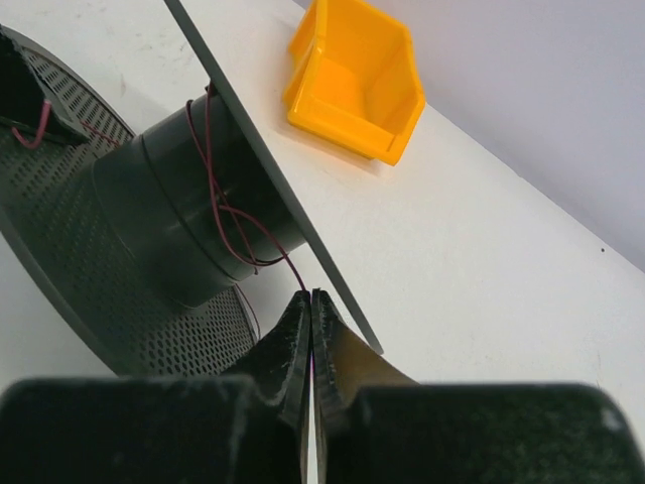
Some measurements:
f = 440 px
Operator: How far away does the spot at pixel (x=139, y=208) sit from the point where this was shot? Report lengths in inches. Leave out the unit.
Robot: 6.5
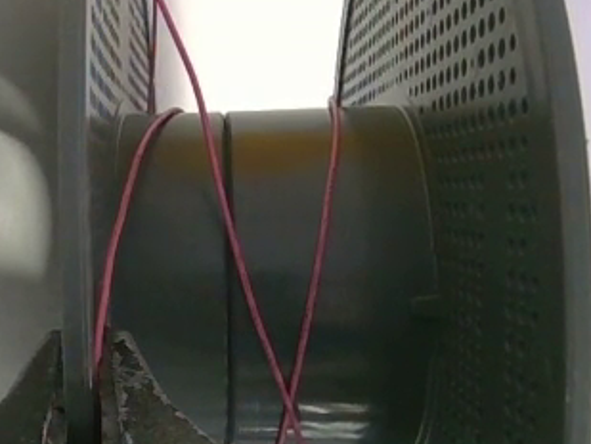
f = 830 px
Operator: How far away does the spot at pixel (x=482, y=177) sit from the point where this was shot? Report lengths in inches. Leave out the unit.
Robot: 5.8
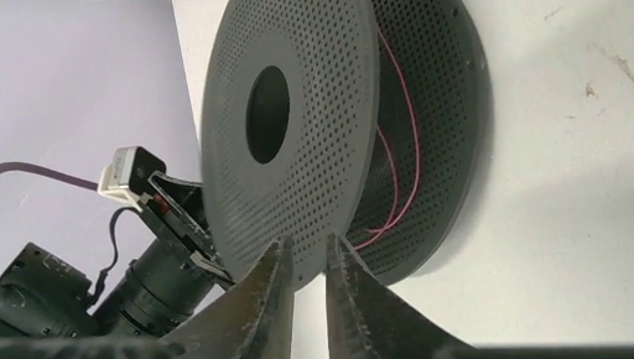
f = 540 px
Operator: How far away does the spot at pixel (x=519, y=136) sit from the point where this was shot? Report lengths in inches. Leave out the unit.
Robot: 9.6
